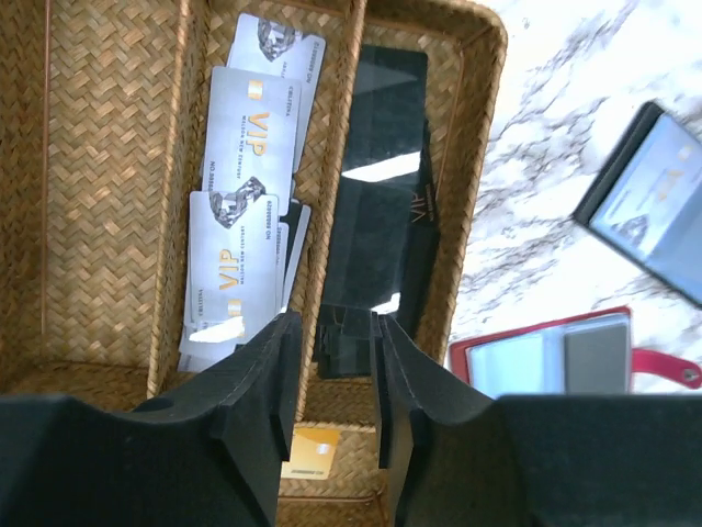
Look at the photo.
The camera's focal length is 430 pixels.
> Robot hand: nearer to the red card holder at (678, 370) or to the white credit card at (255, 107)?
The white credit card.
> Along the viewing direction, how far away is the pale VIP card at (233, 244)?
27.7 cm.
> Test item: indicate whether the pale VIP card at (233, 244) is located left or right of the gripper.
Left.
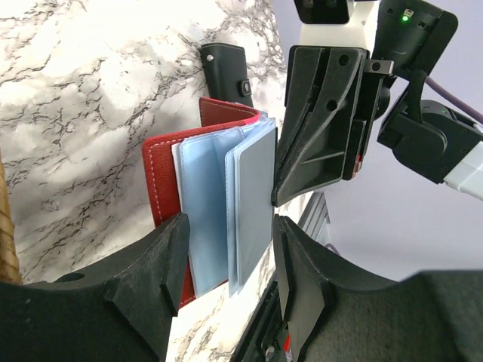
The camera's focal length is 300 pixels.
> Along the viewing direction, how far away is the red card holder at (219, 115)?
21.5 cm.
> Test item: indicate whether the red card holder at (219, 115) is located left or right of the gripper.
Left.
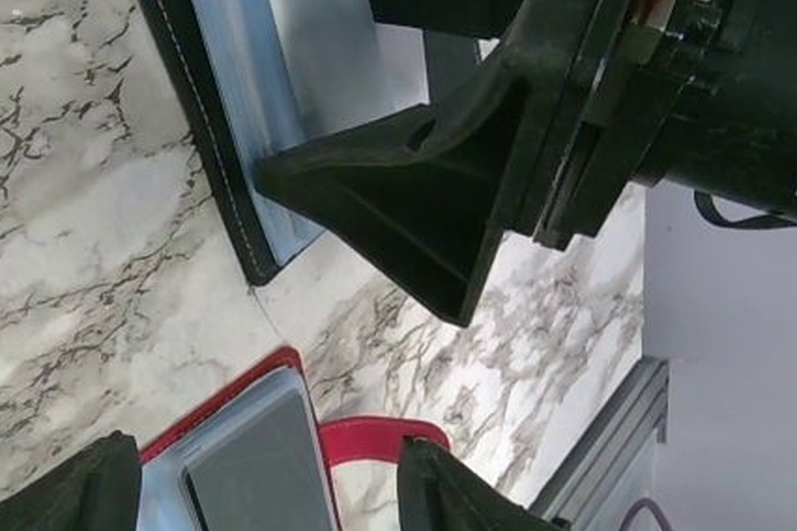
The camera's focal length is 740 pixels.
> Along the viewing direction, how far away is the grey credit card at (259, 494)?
25.5 cm.
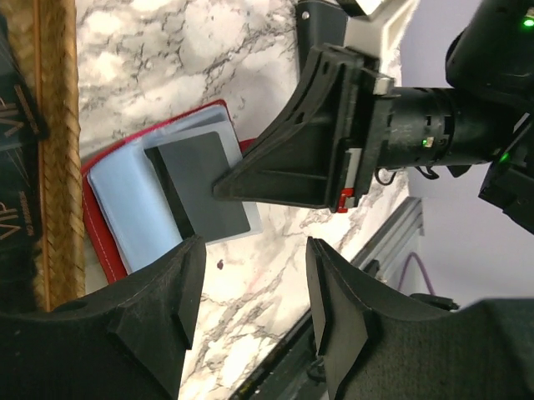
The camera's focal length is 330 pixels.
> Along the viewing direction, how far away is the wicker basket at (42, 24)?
17.5 cm.
